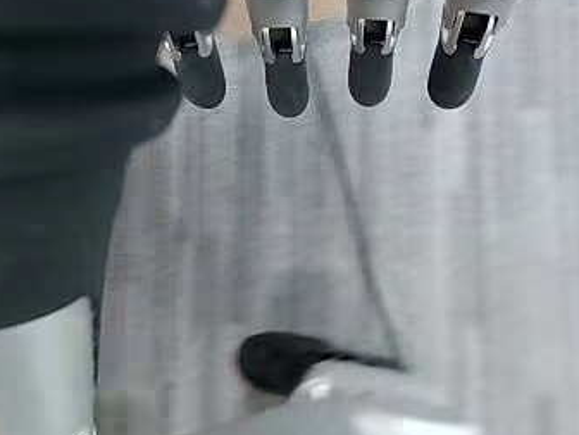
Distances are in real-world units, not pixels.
Question: Report the point-to-point distance between the spot at (366,290) and the spot at (152,233).
Answer: 22.9 centimeters

Question: Now find how far the spot at (283,6) is from the spot at (168,320).
Answer: 45.2 centimeters

Question: Compute the depth difference, the spot at (393,330) minus the spot at (283,6).
Answer: 39.2 centimeters

Question: depth from camera for the spot at (366,290)
Answer: 54.7 centimeters

Question: Depth reading at the spot at (85,190)?
Answer: 6.8 centimeters

Question: What's the depth of the spot at (152,233) in this frame?
Answer: 56.3 centimeters

Question: Tell me the distance from the viewpoint to the spot at (390,189).
Answer: 55.7 centimeters

Question: what is distance of the spot at (168,320) to the camera
Answer: 55.2 centimeters

